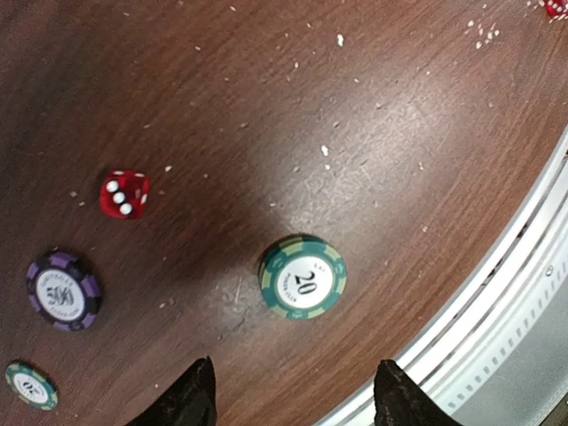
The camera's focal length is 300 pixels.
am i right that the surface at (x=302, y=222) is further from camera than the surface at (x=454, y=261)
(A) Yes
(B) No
B
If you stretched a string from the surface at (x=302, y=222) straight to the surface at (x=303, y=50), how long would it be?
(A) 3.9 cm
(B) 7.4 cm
B
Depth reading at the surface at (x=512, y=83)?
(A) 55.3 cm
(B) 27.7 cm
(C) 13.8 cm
C
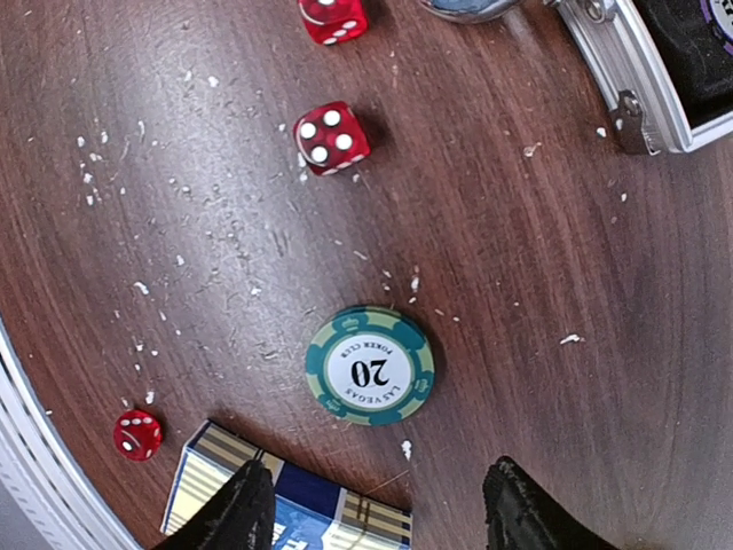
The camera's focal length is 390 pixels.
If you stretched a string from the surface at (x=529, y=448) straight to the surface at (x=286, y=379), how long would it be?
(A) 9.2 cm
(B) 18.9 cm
A
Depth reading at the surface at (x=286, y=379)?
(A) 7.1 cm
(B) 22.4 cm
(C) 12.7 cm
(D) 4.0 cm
C
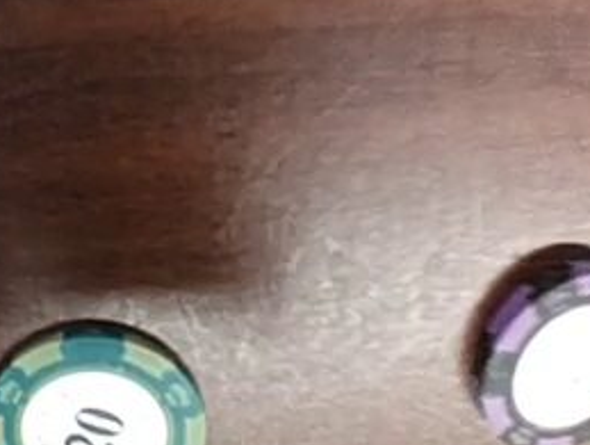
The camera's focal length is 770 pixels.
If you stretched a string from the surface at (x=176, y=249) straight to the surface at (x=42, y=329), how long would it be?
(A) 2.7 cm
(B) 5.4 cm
A
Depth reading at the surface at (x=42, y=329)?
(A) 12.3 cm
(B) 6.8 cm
A
